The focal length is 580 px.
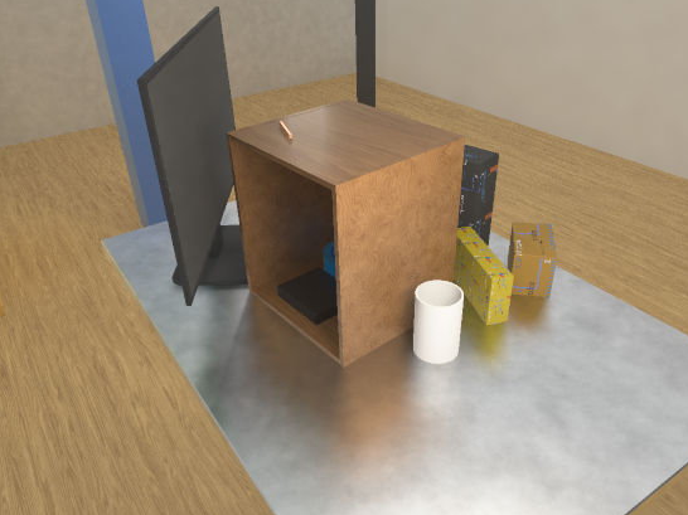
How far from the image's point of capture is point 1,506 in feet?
4.79

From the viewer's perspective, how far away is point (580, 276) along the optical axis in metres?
2.26

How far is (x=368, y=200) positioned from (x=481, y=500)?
1.293ft

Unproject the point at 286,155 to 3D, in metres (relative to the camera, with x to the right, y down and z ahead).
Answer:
(-0.080, -0.143, 0.817)

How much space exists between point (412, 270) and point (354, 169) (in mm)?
209

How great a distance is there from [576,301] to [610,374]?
18.1 centimetres

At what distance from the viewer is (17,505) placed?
1463mm

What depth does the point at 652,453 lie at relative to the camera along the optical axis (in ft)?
2.39

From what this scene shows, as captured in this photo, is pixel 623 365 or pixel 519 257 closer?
pixel 623 365

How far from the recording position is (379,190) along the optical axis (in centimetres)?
78.0

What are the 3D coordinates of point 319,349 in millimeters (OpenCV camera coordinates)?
(-39, 146, 920)

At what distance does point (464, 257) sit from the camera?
1010mm

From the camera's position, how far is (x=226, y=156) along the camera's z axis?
47.54 inches

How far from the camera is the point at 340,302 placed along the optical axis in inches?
32.22

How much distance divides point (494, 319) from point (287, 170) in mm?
427

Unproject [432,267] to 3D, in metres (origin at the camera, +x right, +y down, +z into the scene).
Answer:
(0.142, 0.016, 0.931)

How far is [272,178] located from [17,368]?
141.9 cm

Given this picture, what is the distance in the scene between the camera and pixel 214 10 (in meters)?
1.15

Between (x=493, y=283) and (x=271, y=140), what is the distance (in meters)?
0.41
